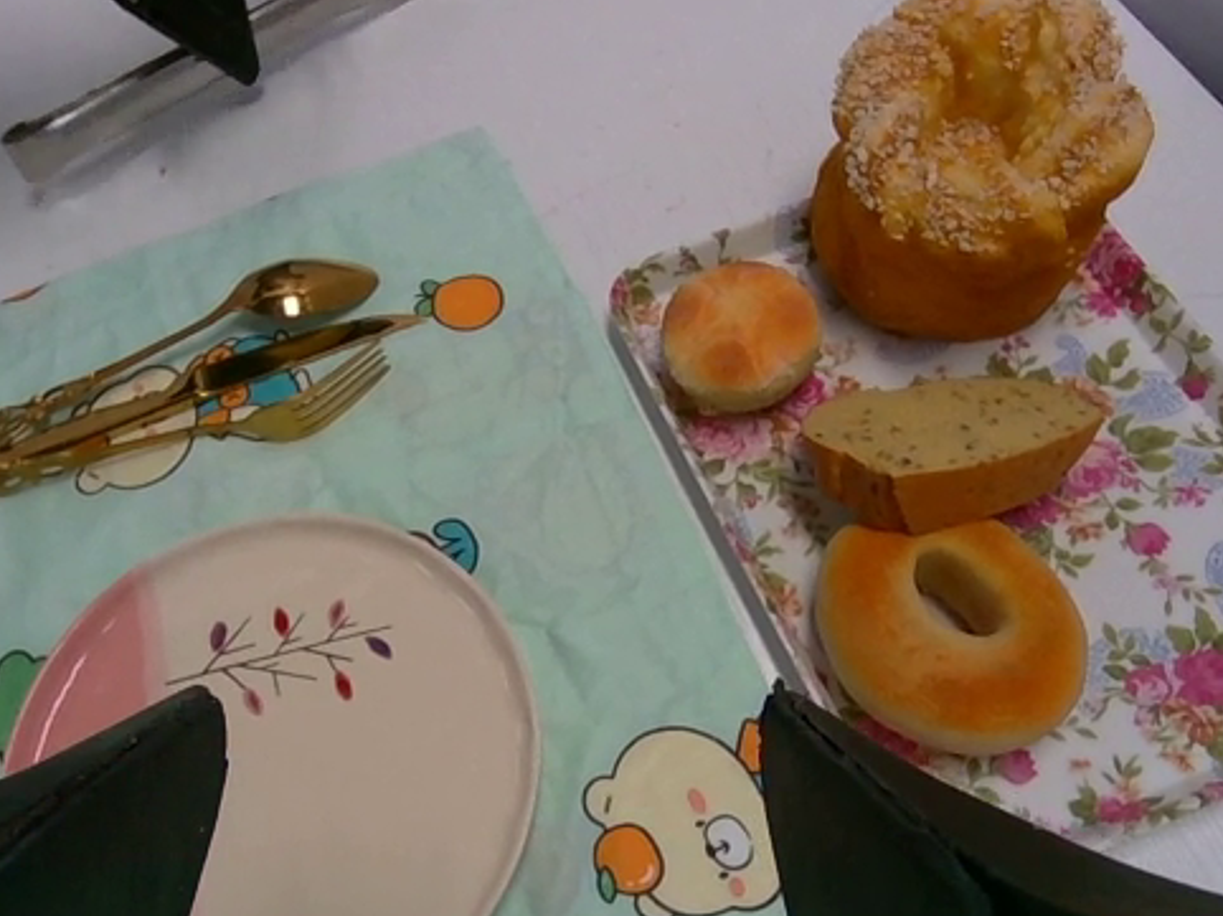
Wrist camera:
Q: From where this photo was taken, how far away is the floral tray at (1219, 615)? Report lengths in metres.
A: 0.36
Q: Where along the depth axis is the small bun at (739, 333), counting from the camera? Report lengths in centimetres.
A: 40
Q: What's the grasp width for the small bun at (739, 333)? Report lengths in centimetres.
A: 6
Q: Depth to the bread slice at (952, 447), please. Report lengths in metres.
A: 0.34
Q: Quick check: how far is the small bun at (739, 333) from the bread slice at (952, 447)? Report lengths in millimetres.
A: 97
